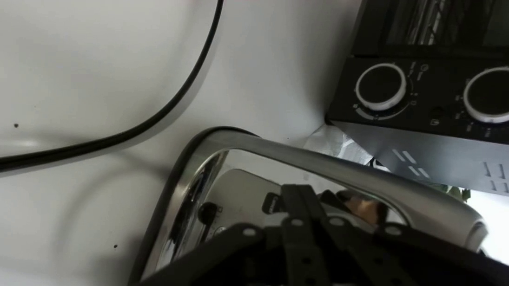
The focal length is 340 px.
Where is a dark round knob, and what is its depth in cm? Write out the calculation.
Location: (497, 93)
Edge pixels: (497, 67), (497, 123)
Span in pixels = 123 - 67 = 56 px
Physical span ~ 4.5 cm
Depth = focal length * physical span / span in pixels = 340 * 4.5 / 56 = 27.3 cm
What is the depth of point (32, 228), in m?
0.188
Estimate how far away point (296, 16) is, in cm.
31.5
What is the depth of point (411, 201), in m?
0.154
